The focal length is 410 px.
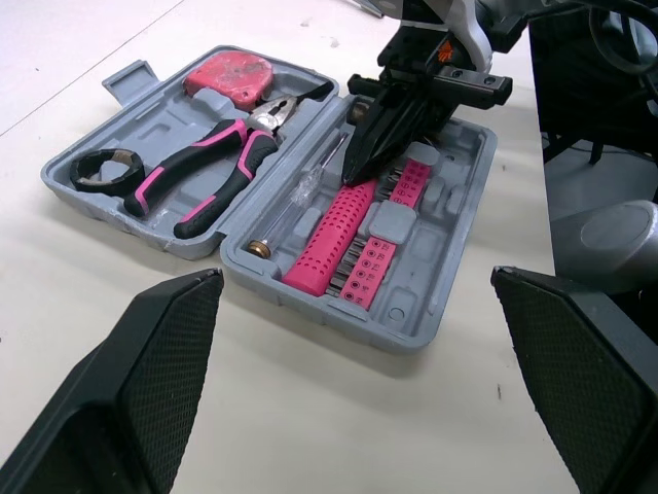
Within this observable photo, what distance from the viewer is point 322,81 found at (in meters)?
0.333

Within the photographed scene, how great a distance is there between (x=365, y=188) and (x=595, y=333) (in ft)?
0.645

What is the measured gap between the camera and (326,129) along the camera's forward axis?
28.8 cm

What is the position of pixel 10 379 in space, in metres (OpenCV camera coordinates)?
(-0.152, 0.062, 0.190)

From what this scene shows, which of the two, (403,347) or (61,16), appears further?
(61,16)

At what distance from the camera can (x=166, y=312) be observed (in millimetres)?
70

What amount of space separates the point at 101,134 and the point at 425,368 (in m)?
0.252

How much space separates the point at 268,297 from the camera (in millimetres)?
214

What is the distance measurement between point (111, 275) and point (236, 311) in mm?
76

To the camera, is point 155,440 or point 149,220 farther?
point 149,220

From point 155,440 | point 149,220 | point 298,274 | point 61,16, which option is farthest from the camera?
point 61,16

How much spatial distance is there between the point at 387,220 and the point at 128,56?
31.6 centimetres

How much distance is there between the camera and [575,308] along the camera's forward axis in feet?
0.234

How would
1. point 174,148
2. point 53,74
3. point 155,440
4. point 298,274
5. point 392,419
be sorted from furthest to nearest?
1. point 53,74
2. point 174,148
3. point 298,274
4. point 392,419
5. point 155,440

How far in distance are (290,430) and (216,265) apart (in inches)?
3.91

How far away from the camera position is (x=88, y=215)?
0.243 m

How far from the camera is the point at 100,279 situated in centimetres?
22.3

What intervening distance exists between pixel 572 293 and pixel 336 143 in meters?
0.236

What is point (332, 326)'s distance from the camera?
0.666ft

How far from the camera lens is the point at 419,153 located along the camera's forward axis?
0.280 m

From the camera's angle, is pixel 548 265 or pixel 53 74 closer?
pixel 548 265

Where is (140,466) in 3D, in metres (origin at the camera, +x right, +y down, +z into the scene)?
(-0.030, 0.035, 0.064)

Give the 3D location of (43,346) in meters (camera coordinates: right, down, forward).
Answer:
(-0.143, 0.048, 0.200)
